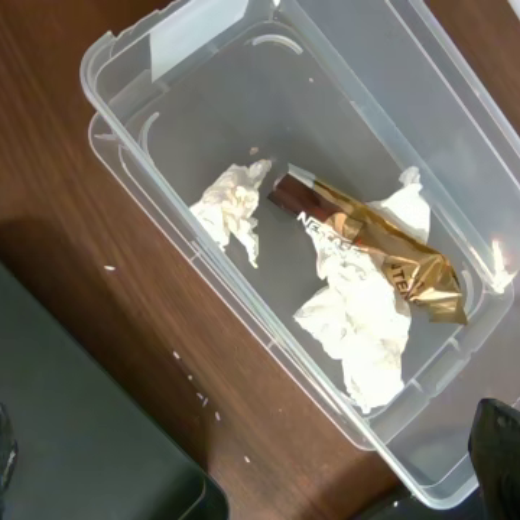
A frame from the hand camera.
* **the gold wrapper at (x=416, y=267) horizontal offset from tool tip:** right 11.9 cm
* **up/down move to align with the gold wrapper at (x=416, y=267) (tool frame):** down 7.6 cm
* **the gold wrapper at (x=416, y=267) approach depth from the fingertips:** 22.3 cm
